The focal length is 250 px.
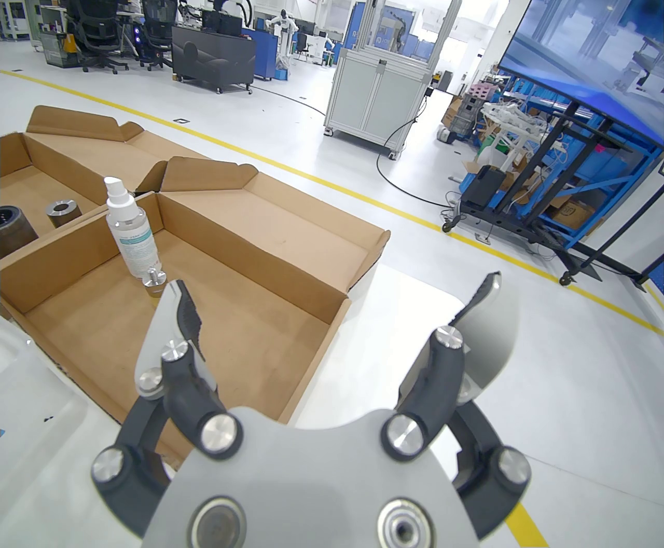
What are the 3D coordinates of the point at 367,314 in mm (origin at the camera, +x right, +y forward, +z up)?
(71, 389, -74)

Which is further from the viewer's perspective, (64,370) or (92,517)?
(64,370)

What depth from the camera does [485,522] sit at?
0.053 metres

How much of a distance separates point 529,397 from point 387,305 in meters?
1.148

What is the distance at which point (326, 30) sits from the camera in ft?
22.146

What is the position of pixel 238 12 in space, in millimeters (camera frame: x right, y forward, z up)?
(-1167, 3276, 3642)

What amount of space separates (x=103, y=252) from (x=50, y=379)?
0.546 feet

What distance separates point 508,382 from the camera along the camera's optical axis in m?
1.067

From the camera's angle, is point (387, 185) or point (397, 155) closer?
point (387, 185)

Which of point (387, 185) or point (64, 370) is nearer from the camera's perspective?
point (64, 370)

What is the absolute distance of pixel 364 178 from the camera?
2259 millimetres

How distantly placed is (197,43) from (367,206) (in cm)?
320.2

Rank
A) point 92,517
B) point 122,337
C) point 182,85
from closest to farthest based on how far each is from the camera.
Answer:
point 92,517
point 122,337
point 182,85

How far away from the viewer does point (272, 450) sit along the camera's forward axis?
0.055 m

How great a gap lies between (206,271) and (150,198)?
0.443ft

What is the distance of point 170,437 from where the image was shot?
22.7cm

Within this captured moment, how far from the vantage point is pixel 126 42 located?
3474 mm

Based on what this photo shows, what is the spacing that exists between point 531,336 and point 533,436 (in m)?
0.591

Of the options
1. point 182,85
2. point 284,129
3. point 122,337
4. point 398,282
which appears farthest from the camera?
point 182,85

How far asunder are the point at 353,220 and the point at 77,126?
61.1 centimetres

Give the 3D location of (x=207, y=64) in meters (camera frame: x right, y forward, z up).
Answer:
(-1.451, 3.031, 2.608)

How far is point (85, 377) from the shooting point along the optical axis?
243 millimetres

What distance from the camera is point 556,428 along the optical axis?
948mm
